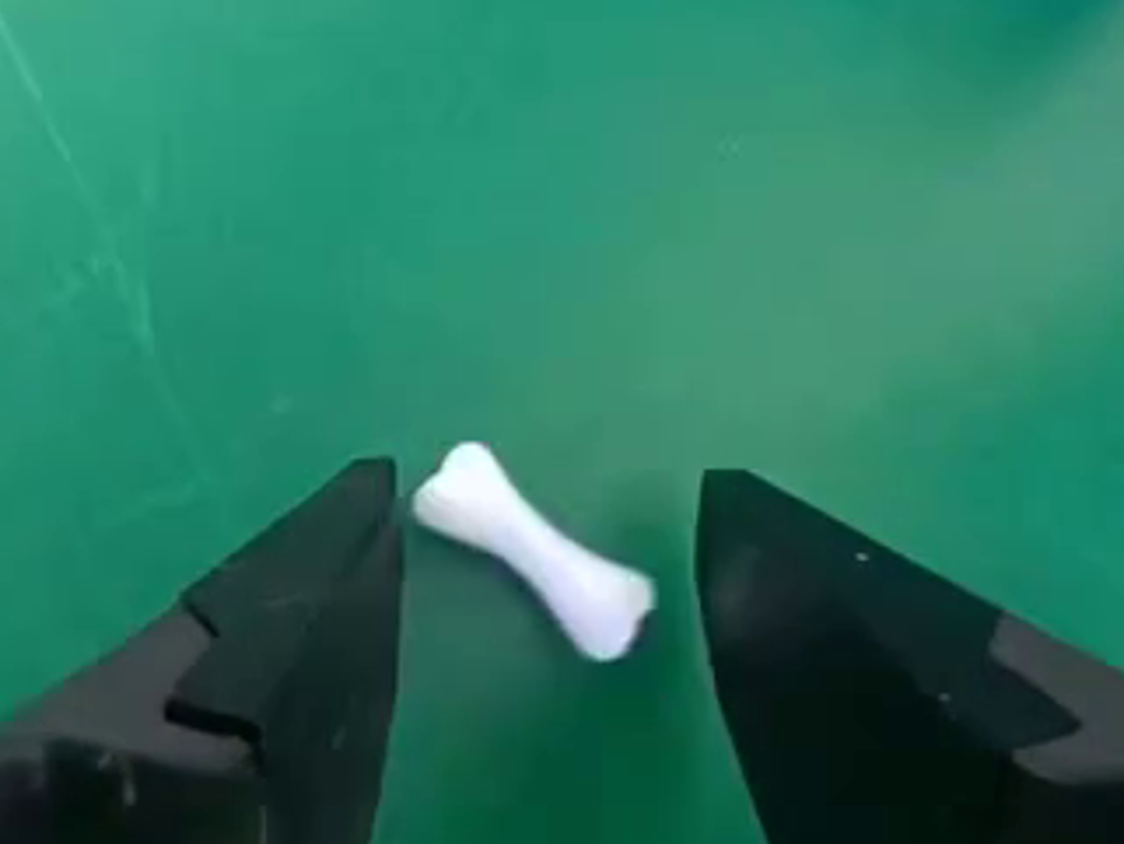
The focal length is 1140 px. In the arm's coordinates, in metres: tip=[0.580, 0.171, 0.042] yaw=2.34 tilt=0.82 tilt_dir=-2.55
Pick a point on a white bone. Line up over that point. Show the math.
White bone: pixel (470, 506)
Where the gripper would land: (532, 537)
Gap right in the image ≈ -0.006 m
Gap up in the image ≈ 0.003 m
Image right, in the arm's axes = (cos(yaw), sin(yaw)) = (cos(2.34), sin(2.34)) = (-0.696, 0.718)
Image up, in the arm's axes = (-sin(yaw), cos(yaw)) = (-0.718, -0.696)
Move = gap right × image right + gap up × image up = -0.006 × (-0.696, 0.718) + 0.003 × (-0.718, -0.696) = (0.002, -0.006) m
New position = tip + move = (0.580, 0.171) + (0.002, -0.006) = (0.582, 0.165) m
Length of the move = √(0.002² + (-0.006)²) = 0.006 m
Lined up to begin with (within 0.02 m)? 0.006 < 0.02, so yes
